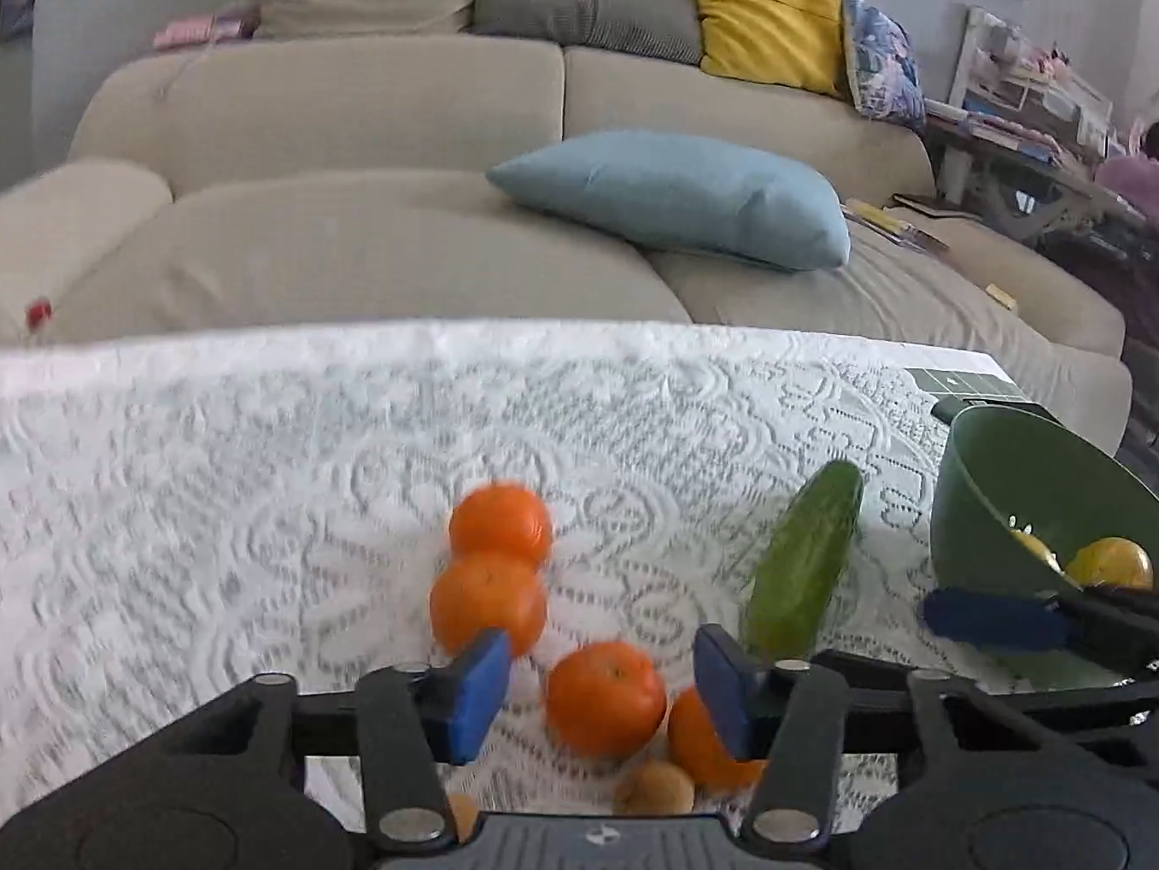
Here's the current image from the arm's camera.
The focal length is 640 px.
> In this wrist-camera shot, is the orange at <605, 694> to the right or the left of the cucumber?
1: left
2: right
1
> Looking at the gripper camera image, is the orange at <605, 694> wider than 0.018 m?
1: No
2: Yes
2
